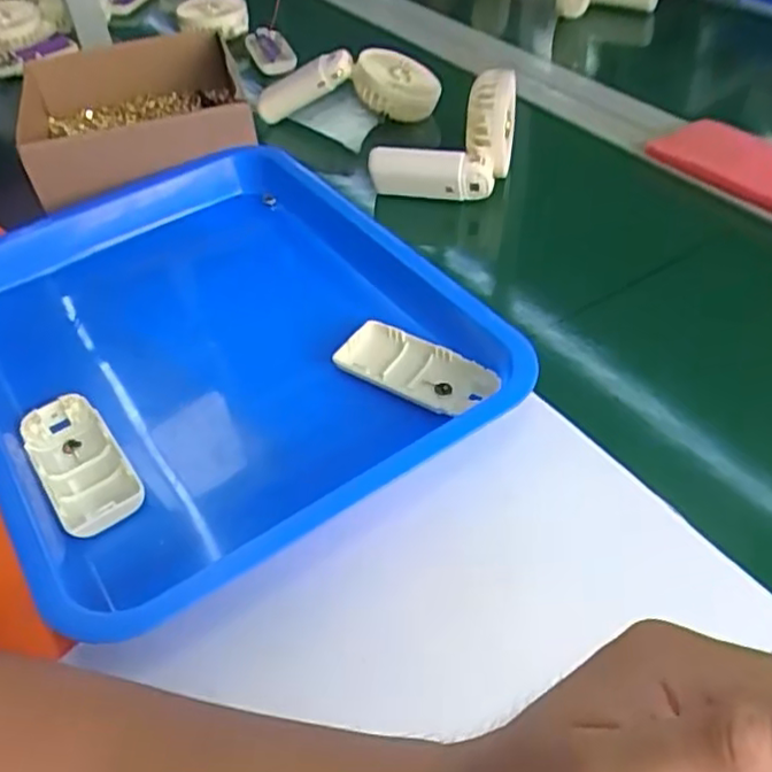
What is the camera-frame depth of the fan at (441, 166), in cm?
62.9
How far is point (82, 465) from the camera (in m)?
0.43
